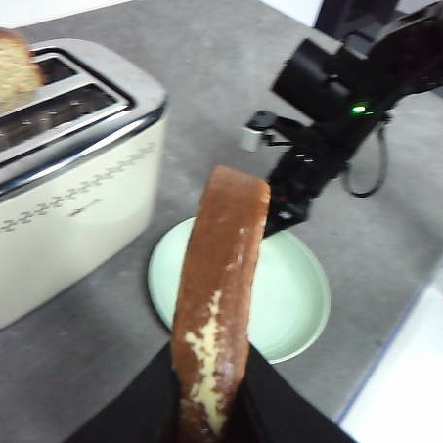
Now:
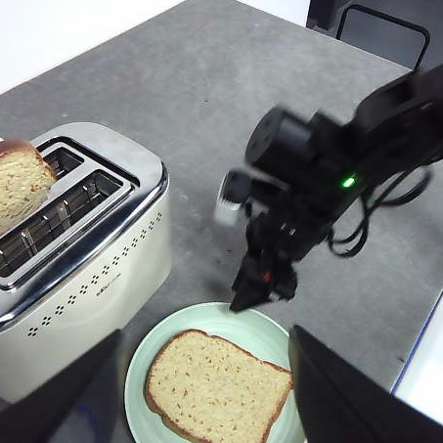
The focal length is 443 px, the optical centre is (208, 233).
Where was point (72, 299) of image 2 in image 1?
[41, 210]
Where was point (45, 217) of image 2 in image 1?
[26, 123]
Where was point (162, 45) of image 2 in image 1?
[169, 18]
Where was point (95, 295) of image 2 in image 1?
[68, 215]
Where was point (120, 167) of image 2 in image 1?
[117, 85]
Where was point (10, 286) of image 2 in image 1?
out of view
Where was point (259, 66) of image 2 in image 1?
[264, 54]
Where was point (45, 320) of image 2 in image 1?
[6, 224]
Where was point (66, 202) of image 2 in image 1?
[51, 113]
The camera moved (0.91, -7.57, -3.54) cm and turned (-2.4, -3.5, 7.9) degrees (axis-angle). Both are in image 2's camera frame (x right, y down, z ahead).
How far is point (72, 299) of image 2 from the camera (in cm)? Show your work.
Match in image 1: (41, 210)
Lens distortion: small
With the camera's turn undone = (41, 210) rotated by (2.4, 3.5, -7.9) degrees = (68, 213)
Disparity in y = 213 - 299 = -86 px
Pixels from centre = 213 - 233 = -20 px
Depth = (focal length × move down - pixels from centre × move ahead) / disparity = (443 × (-7.57) - (-20) × (-3.54)) / (-86) = (-3353.51 - 70.8) / (-86) = -3424.31 / (-86) = 39.8 cm
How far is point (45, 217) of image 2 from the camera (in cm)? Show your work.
Match in image 1: (26, 123)
Lens distortion: small
With the camera's turn undone = (26, 123) rotated by (2.4, 3.5, -7.9) degrees = (41, 130)
Disparity in y = 130 - 217 = -87 px
Pixels from centre = 130 - 233 = -103 px
Depth = (focal length × move down - pixels from centre × move ahead) / disparity = (443 × (-7.57) - (-103) × (-3.54)) / (-87) = (-3353.51 - 364.62) / (-87) = -3718.13 / (-87) = 42.7 cm
